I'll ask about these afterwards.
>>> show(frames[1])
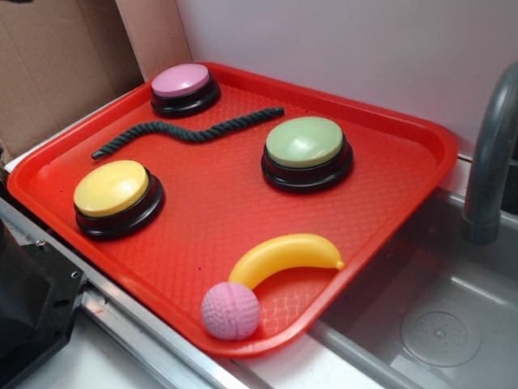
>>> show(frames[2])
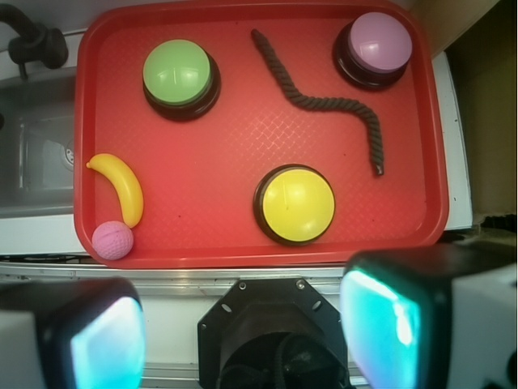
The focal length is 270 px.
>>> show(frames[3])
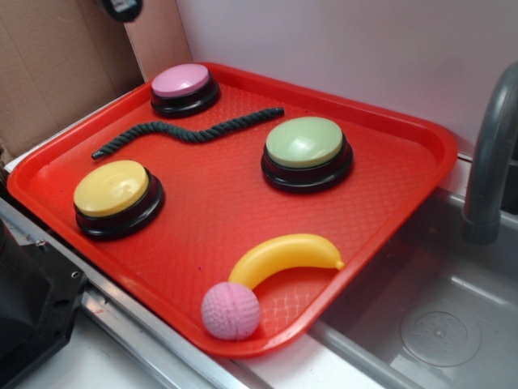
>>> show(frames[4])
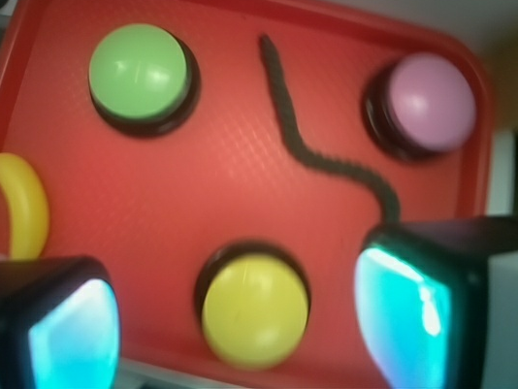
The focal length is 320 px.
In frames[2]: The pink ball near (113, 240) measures 4 centimeters across.
